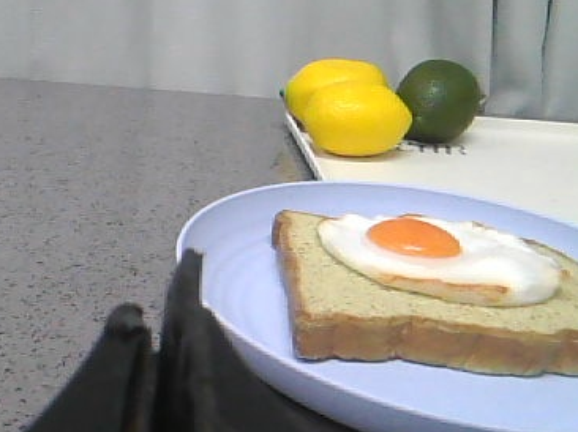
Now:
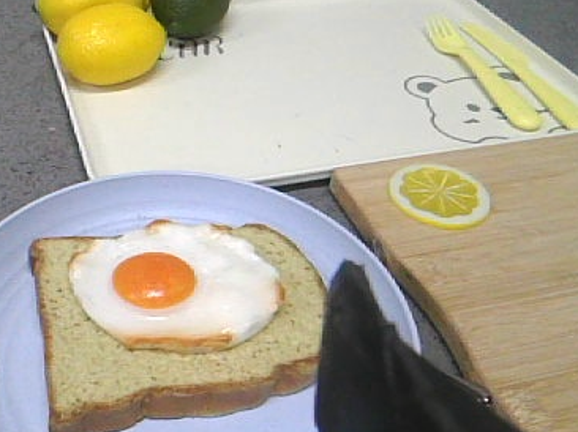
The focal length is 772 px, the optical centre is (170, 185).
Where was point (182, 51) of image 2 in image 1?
[422, 148]
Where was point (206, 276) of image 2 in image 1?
[473, 248]
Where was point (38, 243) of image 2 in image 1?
[285, 212]
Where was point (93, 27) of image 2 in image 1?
[342, 93]
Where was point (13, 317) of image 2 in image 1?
[252, 269]
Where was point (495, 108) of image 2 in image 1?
out of view
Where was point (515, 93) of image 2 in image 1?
out of view
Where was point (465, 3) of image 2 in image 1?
out of view
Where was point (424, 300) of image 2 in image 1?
out of view
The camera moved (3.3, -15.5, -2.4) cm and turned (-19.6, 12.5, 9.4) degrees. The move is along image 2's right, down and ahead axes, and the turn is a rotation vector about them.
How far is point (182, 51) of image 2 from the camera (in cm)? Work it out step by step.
Match in image 1: (422, 148)
Lens distortion: small
Without the rotation = (422, 148) rotated by (19.6, -12.5, -9.4) degrees = (226, -154)
Shift in y = -154 - 51 = -205 px
Pixels from centre = -154 - 185 = -339 px
Depth = (focal length * move down - pixels from centre * move ahead) / shift = (772 * (-15.5) - (-339) * (-2.4)) / (-205) = (-11966 - 813.6) / (-205) = -12779.6 / (-205) = 62.3 cm
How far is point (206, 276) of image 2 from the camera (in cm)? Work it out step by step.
Match in image 1: (473, 248)
Lens distortion: small
Without the rotation = (473, 248) rotated by (19.6, -12.5, -9.4) degrees = (283, -53)
Shift in y = -53 - 276 = -329 px
Pixels from centre = -53 - 185 = -238 px
Depth = (focal length * move down - pixels from centre * move ahead) / shift = (772 * (-15.5) - (-238) * (-2.4)) / (-329) = (-11966 - 571.2) / (-329) = -12537.2 / (-329) = 38.1 cm
